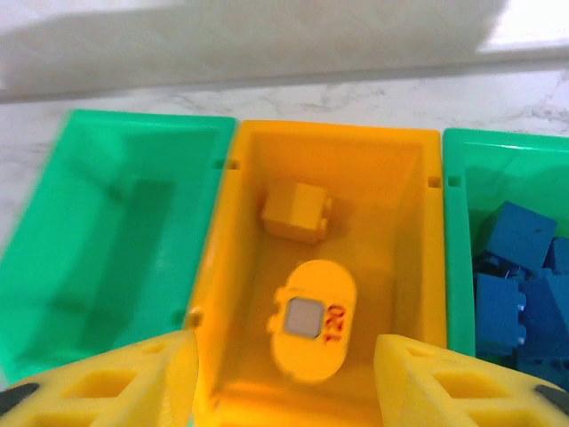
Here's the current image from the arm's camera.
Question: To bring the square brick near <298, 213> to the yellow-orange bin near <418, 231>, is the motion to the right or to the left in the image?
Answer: right

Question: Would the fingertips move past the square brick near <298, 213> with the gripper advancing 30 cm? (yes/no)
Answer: yes

